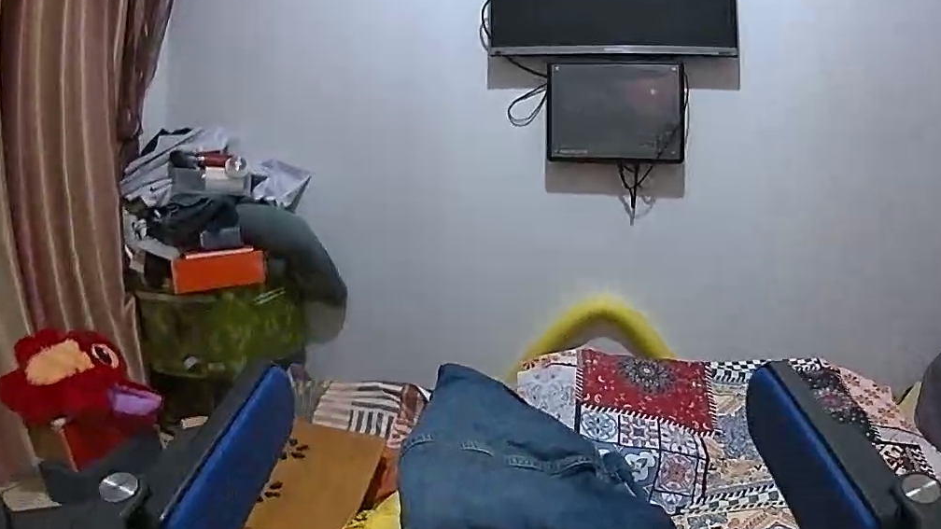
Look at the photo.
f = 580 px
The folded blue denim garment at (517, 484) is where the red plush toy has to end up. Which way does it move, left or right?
Right.

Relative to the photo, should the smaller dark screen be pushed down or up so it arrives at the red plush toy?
Down.

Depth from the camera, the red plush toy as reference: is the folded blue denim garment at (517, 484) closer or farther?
Closer.

